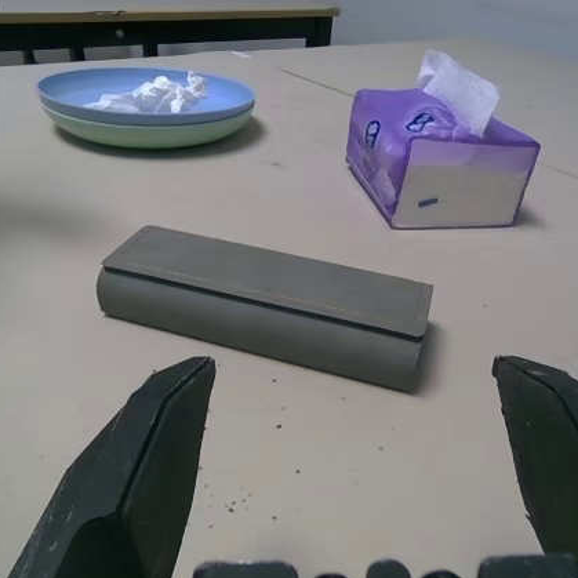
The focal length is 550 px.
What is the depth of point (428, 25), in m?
1.734
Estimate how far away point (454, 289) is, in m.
0.309
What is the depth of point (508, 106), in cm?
68.7
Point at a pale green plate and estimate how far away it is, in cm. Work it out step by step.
Location: (97, 131)
Edge pixels: (59, 127), (239, 129)
Size in pixels = √((239 − 59)² + (129 − 127)²) = 180 px
True size ≈ 14.7 cm
Depth = focal length × true size ÷ size in pixels = 550 × 14.7 ÷ 180 = 44.9 cm
